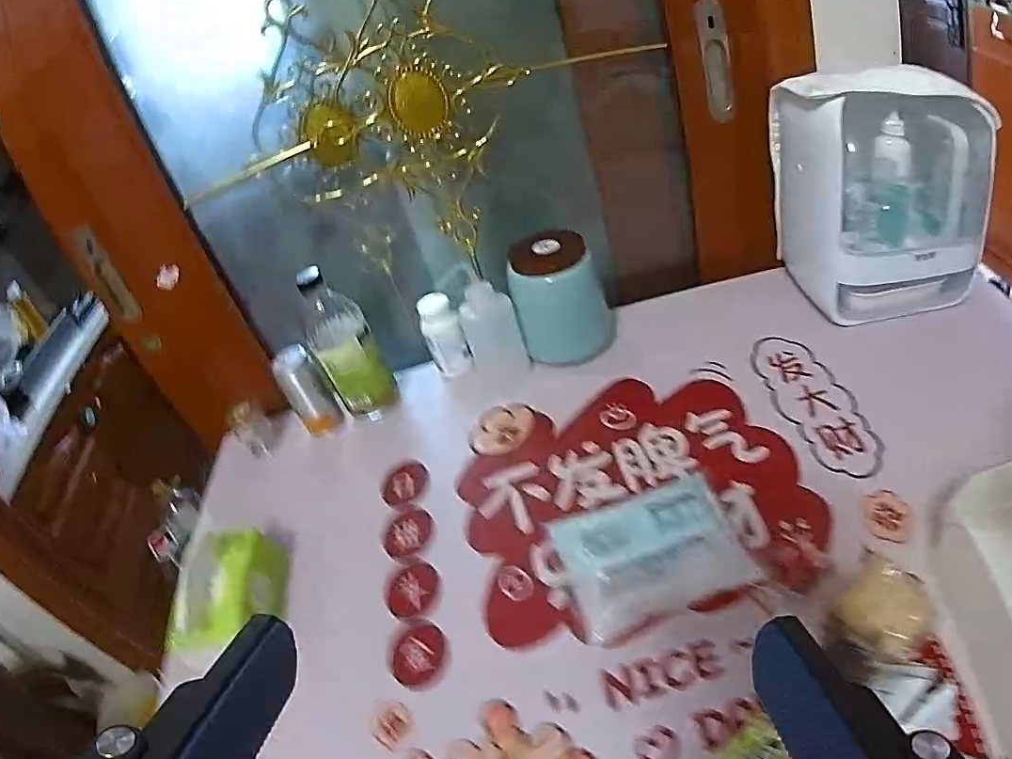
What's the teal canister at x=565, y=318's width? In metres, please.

About 0.101 m

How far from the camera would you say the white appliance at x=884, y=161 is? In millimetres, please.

About 478 mm

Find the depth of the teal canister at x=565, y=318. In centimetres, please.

About 62.9 cm

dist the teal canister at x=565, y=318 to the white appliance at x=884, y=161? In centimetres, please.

About 41.8 cm

